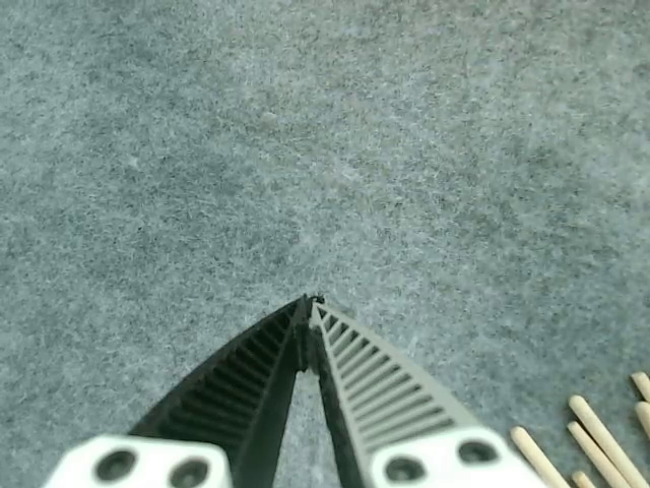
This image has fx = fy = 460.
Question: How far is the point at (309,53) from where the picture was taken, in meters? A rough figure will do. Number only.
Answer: 0.20

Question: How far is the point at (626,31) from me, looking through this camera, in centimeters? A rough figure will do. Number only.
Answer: 19

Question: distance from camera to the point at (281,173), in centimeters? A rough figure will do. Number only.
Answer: 19

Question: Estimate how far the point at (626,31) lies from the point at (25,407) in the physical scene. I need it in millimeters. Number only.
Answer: 285

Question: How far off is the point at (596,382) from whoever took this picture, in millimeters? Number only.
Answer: 167

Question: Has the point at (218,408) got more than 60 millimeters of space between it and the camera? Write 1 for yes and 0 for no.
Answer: 1

